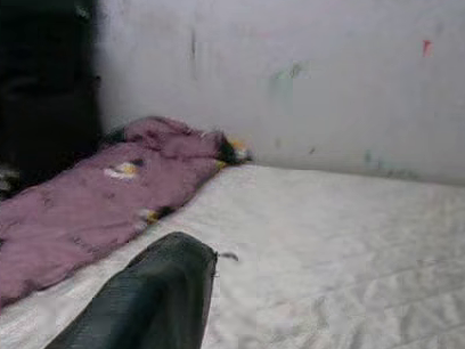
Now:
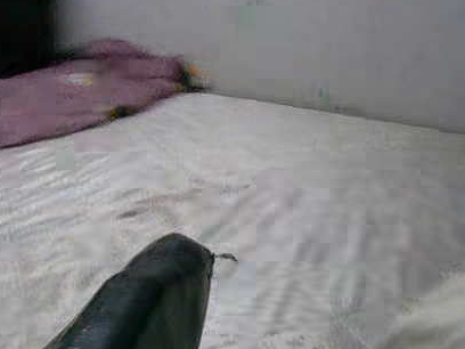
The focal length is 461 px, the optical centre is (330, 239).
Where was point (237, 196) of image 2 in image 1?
[294, 344]
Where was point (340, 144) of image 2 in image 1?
[398, 232]
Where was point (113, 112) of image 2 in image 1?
[155, 215]
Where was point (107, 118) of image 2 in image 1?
[149, 223]
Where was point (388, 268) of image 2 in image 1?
out of view
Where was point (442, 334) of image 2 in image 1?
out of view
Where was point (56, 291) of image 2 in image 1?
out of view
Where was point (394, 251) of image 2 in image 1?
out of view
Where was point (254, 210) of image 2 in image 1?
out of view
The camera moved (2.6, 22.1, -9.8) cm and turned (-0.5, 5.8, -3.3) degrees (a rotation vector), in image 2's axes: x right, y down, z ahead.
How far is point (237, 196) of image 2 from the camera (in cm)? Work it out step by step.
Same point in image 1: (294, 344)
Lens distortion: small
Without the rotation = (294, 344) rotated by (0.5, -5.8, 3.3) degrees = (241, 338)
Parallax in y = 338 − 196 = 142 px
Pixels from centre = 338 − 239 = 99 px
Depth = (focal length × move down − pixels from centre × move ahead) / parallax = (461 × 22.1 − 99 × (-9.8)) / 142 = (10188.1 − (-970.2)) / 142 = 11158.3 / 142 = 78.6 cm
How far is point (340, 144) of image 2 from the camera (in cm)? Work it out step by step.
Same point in image 1: (398, 232)
Lens distortion: small
Without the rotation = (398, 232) rotated by (0.5, -5.8, 3.3) degrees = (351, 231)
Parallax in y = 231 − 144 = 87 px
Pixels from centre = 231 − 239 = -8 px
Depth = (focal length × move down − pixels from centre × move ahead) / parallax = (461 × 22.1 − (-8) × (-9.8)) / 87 = (10188.1 − 78.4) / 87 = 10109.7 / 87 = 116.2 cm
